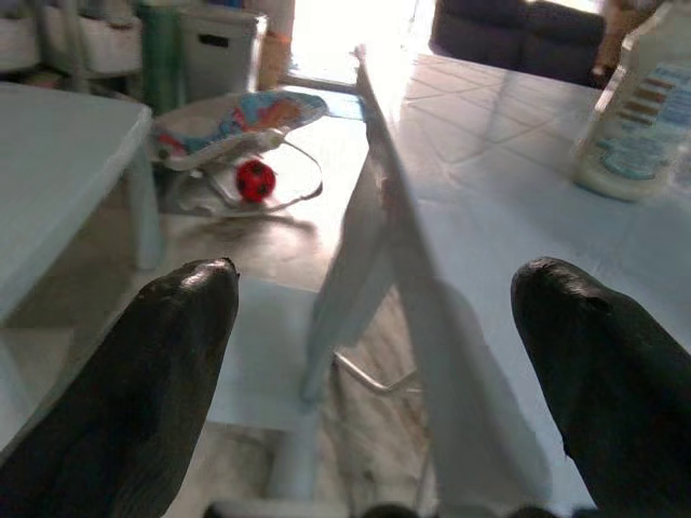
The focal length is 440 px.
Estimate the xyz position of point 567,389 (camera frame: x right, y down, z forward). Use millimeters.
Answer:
(39, 24, 79)

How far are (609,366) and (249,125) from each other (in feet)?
5.119

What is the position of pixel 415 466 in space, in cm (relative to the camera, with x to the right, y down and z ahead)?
(12.7, 41.9, 87.8)

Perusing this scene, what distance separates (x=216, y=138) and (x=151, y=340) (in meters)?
1.513

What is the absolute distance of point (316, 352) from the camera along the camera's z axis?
2.126ft

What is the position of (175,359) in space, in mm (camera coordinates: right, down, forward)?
(-27, 16, 67)

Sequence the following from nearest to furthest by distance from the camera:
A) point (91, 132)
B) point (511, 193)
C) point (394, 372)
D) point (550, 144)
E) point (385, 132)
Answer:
1. point (511, 193)
2. point (385, 132)
3. point (550, 144)
4. point (91, 132)
5. point (394, 372)

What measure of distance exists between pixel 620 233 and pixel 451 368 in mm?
176

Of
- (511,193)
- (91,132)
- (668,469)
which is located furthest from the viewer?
(91,132)

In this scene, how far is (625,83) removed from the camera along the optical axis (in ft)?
0.899

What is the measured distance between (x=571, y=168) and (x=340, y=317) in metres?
0.320

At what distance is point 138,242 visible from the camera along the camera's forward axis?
1075 mm

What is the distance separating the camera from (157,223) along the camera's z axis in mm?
1088

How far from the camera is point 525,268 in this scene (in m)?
0.099

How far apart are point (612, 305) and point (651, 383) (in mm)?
16

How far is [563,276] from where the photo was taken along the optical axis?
8.5cm

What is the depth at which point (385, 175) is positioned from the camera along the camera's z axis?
1.003 ft

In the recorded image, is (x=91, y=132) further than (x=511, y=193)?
Yes

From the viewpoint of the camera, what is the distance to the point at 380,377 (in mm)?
1027

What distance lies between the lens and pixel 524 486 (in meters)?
0.105

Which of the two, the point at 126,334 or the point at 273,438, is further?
the point at 273,438

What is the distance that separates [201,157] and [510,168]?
109.2cm
